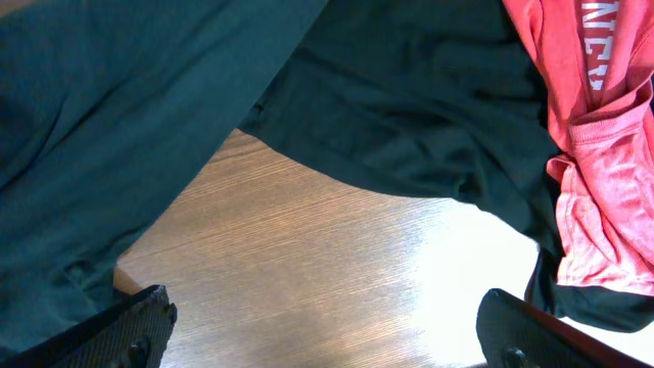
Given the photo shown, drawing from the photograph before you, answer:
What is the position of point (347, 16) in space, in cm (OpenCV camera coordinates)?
(2.3, -15.9, 31.6)

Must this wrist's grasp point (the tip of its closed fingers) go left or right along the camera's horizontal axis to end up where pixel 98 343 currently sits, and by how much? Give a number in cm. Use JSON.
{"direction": "left", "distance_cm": 4.5}

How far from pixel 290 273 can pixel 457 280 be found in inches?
7.25

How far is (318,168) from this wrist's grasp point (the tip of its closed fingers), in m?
0.260

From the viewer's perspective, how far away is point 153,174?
349 mm

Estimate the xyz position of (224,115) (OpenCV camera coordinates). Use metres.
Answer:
(-0.103, -0.070, 0.343)

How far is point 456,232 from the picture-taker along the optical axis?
35.9 centimetres

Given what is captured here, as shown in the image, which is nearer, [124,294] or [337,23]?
[337,23]

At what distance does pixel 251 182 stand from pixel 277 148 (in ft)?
0.150

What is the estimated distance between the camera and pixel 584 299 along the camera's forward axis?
35.0 cm

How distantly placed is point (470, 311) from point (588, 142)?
0.683ft

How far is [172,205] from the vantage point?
35.8cm

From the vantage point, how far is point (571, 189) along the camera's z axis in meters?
0.317

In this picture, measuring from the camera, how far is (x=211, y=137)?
1.137 feet

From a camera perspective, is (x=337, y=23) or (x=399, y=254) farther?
(x=399, y=254)

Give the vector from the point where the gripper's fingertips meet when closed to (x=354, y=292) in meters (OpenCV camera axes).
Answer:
(0.033, 0.087, 0.273)

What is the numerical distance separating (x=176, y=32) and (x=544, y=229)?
1.407 feet

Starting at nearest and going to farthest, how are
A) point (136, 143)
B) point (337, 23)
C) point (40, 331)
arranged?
point (337, 23), point (136, 143), point (40, 331)

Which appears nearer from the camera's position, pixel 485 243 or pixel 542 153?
pixel 542 153

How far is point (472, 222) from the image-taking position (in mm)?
357

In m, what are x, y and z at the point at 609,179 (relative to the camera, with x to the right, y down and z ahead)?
(0.261, -0.003, 0.300)

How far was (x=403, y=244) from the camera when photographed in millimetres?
361

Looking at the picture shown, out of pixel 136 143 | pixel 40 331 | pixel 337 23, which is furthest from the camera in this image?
pixel 40 331

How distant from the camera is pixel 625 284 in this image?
13.23 inches

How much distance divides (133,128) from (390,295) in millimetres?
331

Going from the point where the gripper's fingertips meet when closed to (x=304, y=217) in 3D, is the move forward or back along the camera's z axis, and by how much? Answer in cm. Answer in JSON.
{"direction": "forward", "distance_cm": 26.3}

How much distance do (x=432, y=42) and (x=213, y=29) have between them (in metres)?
0.217
